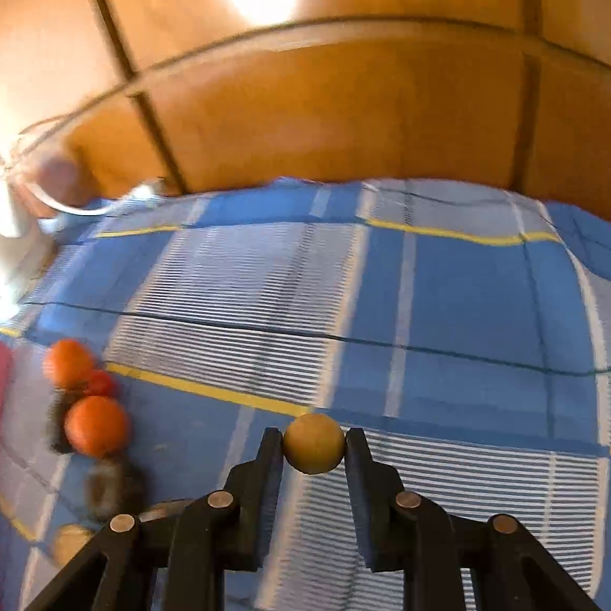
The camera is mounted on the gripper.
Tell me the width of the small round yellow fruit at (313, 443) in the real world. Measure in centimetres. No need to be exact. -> 2 cm
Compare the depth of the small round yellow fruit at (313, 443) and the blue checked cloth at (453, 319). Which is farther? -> the blue checked cloth
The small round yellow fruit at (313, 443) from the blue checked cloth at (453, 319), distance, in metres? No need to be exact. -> 0.13 m
